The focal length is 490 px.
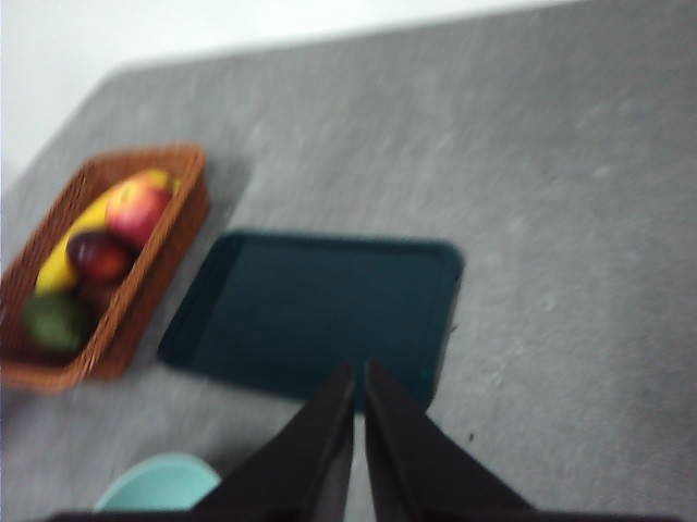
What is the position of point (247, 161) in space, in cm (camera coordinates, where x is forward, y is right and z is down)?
(60.0, -13.4, -12.0)

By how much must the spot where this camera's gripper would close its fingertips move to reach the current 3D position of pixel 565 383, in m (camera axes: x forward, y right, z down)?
(0.214, 0.141, 0.055)

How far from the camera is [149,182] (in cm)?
52.0

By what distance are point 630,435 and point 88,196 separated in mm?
601

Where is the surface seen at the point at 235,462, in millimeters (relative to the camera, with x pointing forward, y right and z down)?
(384, -94, 158)

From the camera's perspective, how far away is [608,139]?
43.9 centimetres

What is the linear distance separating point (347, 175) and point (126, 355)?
0.28 meters

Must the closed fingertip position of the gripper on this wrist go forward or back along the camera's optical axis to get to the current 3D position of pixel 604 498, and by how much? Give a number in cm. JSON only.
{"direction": "forward", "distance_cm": 17.0}

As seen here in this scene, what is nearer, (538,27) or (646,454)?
(646,454)

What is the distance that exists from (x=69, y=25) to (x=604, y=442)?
0.96 m

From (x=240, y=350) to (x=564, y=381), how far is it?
26.7cm

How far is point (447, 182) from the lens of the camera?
1.555 ft

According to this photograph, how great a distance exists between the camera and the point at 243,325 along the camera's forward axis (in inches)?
17.90

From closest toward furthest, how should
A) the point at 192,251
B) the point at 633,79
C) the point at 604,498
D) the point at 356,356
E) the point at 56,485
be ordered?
1. the point at 604,498
2. the point at 356,356
3. the point at 56,485
4. the point at 633,79
5. the point at 192,251

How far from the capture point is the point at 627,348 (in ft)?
1.10

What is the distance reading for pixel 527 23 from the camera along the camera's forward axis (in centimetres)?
56.9

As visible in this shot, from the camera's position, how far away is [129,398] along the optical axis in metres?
0.45

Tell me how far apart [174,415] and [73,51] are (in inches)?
29.56

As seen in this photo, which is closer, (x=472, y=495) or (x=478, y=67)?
(x=472, y=495)

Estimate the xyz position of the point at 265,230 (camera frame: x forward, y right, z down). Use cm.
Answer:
(52.0, -9.8, -3.2)

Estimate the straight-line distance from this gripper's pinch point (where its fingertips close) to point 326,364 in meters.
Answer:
0.29

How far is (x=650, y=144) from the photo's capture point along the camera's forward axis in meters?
0.42

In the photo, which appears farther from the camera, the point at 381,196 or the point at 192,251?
the point at 192,251

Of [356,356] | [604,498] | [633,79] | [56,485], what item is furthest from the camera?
[633,79]

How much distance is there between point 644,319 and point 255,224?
0.37m

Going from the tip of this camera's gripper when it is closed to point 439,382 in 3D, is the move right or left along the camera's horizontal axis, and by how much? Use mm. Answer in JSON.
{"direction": "right", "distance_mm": 60}

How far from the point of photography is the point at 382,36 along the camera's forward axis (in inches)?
25.84
